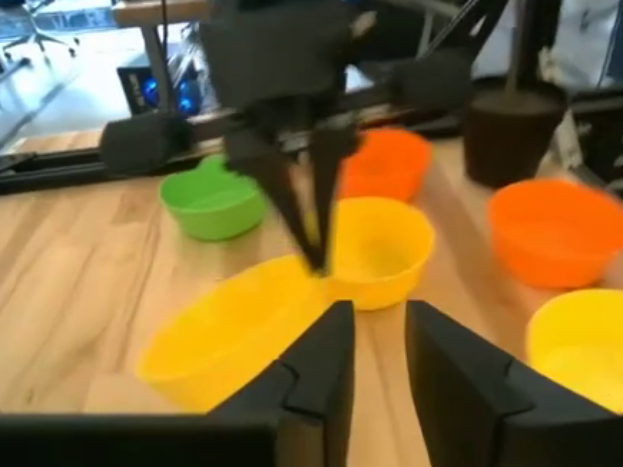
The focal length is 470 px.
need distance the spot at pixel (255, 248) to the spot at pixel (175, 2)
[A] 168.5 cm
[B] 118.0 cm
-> A
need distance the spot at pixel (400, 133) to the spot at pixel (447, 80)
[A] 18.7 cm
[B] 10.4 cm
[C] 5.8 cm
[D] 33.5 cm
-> D
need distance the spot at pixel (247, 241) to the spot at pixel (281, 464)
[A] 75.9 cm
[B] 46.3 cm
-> B
